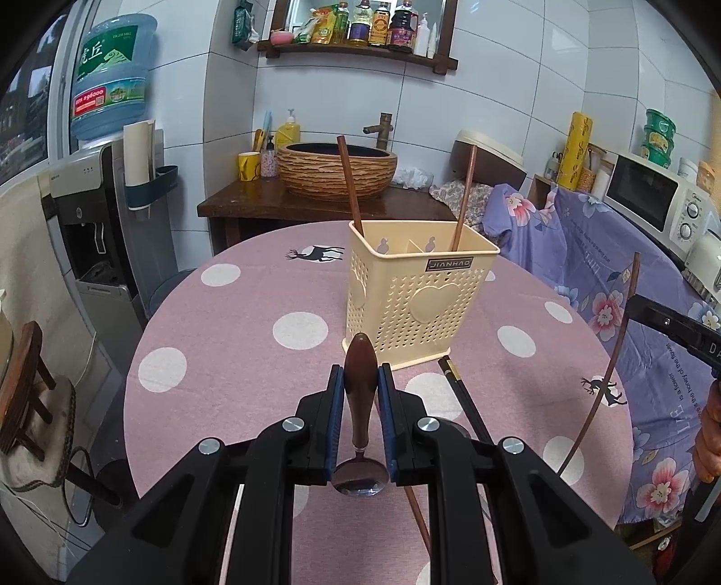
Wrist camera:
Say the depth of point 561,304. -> 19.0 inches
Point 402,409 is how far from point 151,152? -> 30.3 inches
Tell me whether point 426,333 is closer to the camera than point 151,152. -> yes
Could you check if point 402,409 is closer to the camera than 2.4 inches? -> no
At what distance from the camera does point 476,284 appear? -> 10.6 inches
